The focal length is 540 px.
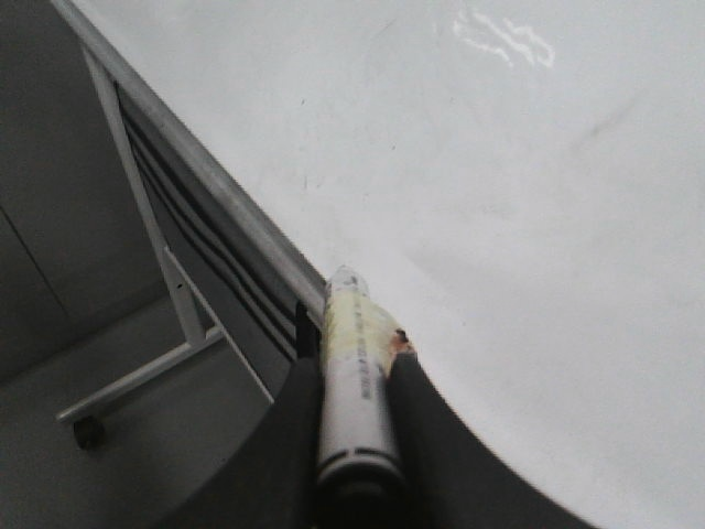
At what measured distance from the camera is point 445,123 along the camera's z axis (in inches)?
9.71

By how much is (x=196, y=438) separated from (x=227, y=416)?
7.4 centimetres

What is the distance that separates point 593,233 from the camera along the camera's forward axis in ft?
0.673

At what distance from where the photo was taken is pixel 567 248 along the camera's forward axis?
0.694 feet

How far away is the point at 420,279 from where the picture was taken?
0.258 m

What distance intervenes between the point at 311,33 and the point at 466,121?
116 mm

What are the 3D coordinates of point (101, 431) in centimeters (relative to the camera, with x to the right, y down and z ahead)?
(-53.0, 37.1, 113.2)

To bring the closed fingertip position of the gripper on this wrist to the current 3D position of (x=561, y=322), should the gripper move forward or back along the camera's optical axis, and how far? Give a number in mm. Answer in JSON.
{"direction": "forward", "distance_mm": 96}

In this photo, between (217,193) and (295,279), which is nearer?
(295,279)

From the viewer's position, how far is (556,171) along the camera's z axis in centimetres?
21.4

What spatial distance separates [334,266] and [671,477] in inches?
6.93

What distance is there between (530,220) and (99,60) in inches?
16.08

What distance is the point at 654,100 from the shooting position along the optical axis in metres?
0.191

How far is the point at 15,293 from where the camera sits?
41.69 inches

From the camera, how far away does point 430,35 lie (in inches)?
9.90

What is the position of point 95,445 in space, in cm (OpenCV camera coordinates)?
(-53.8, 39.6, 111.9)

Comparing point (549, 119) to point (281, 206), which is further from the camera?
point (281, 206)

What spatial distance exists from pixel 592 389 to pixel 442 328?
6.8cm

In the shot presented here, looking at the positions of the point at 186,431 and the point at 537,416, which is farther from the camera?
the point at 186,431

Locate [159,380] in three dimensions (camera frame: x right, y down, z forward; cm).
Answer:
(-44.1, 28.5, 121.1)

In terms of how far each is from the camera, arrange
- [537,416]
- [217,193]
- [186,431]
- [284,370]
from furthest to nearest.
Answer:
[186,431] → [284,370] → [217,193] → [537,416]

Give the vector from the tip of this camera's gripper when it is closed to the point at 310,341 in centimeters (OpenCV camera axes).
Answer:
(-4.1, 4.4, 34.8)

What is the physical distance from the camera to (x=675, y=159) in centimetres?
18.7

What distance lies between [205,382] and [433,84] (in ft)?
3.587

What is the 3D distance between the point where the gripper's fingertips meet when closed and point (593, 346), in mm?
125

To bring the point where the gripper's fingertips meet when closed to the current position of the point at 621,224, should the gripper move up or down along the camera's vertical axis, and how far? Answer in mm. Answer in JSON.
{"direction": "up", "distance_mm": 42}

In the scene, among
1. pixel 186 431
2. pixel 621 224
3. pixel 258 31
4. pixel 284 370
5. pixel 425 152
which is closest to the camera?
pixel 621 224
